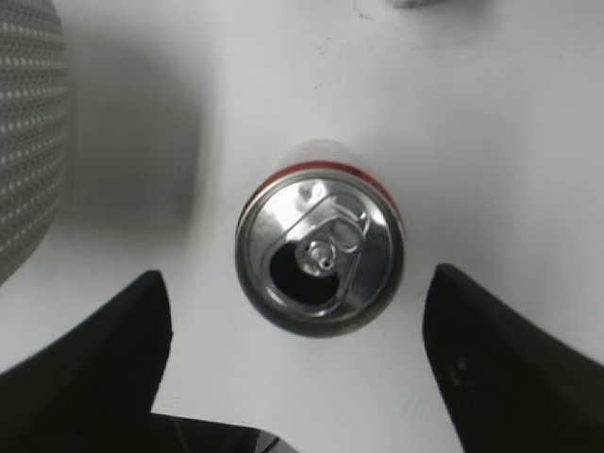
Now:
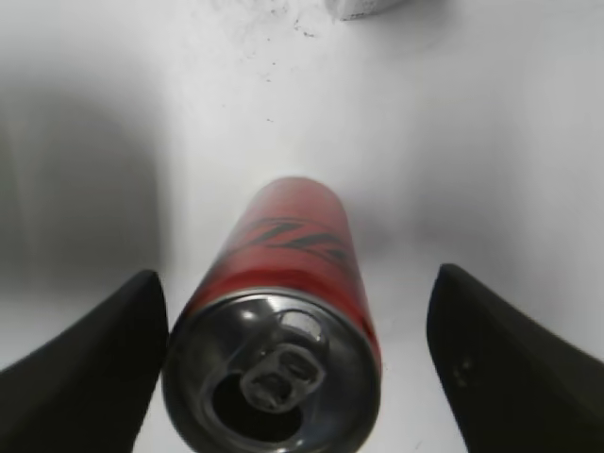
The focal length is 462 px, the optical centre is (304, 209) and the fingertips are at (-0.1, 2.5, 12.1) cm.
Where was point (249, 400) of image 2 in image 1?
[300, 265]
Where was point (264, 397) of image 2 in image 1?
[312, 262]
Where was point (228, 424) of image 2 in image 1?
[280, 287]
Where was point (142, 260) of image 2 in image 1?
[176, 202]
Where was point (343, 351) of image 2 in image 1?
[380, 230]
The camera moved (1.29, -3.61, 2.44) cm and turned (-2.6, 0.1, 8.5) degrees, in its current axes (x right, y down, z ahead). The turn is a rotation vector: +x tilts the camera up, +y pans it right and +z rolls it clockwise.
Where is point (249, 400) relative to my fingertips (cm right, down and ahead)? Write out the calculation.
Same point in image 1: (300, 265)
Lens distortion: small
With the camera's turn undone = (300, 265) rotated by (2.6, -0.1, -8.5) degrees = (306, 244)
Shift in y = 244 - 400 = -156 px
Pixels from centre = 244 - 209 = 35 px
Depth = (focal length × move down - pixels from centre × move ahead) / shift = (462 × (-3.61) - 35 × 2.44) / (-156) = (-1667.82 - 85.4) / (-156) = -1753.22 / (-156) = 11.2 cm
Right of the camera = (x - centre x) × depth / focal length = (249 - 304) × 11.2 / 462 = -1.3 cm
Down from the camera = (y - centre y) × depth / focal length = (400 - 209) × 11.2 / 462 = 4.6 cm
From the fingertips = (right, down, depth) - fingertips = (-1.3, 4.6, 11.2) - (-0.1, 2.5, 12.1) = (-1.2, 2.1, -0.9) cm
Between the fingers? maybe
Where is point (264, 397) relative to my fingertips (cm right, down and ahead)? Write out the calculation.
Same point in image 1: (312, 262)
Lens distortion: small
With the camera's turn undone = (312, 262) rotated by (2.6, -0.1, -8.5) degrees = (317, 239)
Shift in y = 239 - 397 = -158 px
Pixels from centre = 239 - 209 = 30 px
Depth = (focal length × move down - pixels from centre × move ahead) / shift = (462 × (-3.61) - 30 × 2.44) / (-158) = (-1667.82 - 73.2) / (-158) = -1741.02 / (-158) = 11.0 cm
Right of the camera = (x - centre x) × depth / focal length = (264 - 304) × 11.0 / 462 = -1.0 cm
Down from the camera = (y - centre y) × depth / focal length = (397 - 209) × 11.0 / 462 = 4.5 cm
From the fingertips = (right, down, depth) - fingertips = (-1.0, 4.5, 11.0) - (-0.1, 2.5, 12.1) = (-0.9, 2.0, -1.1) cm
Between the fingers? maybe
